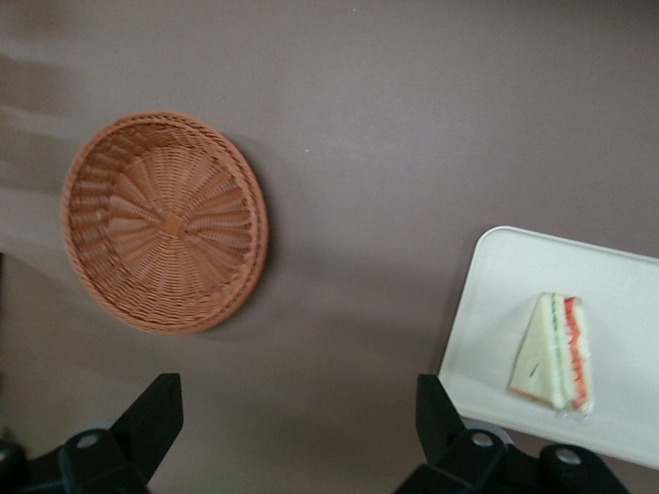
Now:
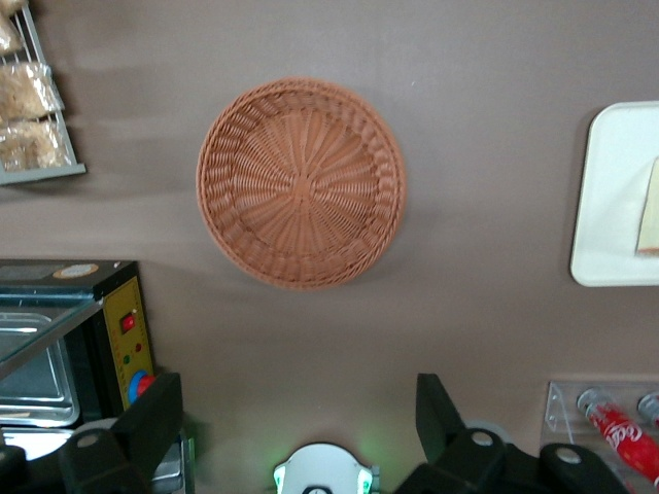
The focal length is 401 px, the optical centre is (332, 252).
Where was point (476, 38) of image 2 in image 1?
[377, 123]
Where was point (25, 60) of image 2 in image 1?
out of view
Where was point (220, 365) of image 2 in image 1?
[57, 387]
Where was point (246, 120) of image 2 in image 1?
[132, 143]
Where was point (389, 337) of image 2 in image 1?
[235, 407]
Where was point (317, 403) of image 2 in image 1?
hidden
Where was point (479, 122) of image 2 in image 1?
[366, 207]
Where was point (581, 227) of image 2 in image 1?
[453, 346]
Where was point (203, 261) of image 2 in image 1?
[66, 272]
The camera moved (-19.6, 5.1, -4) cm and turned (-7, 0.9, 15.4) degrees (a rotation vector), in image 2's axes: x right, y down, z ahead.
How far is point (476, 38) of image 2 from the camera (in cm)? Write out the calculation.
Same point in image 1: (377, 123)
Lens distortion: small
Without the rotation = (377, 123) rotated by (7, -0.9, -15.4) degrees = (328, 60)
Shift in x = 328 − 476 = -148 px
Pixels from centre = 328 − 332 = -4 px
Depth = (focal length × move right − pixels from centre × move ahead) ÷ shift = (401 × (-19.6) − (-4) × (-4)) ÷ (-148) = (-7859.6 − 16) ÷ (-148) = -7875.6 ÷ (-148) = 53.2 cm
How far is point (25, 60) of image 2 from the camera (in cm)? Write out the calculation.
Same point in image 1: out of view, so can't triangulate
Depth ≈ 55.4 cm
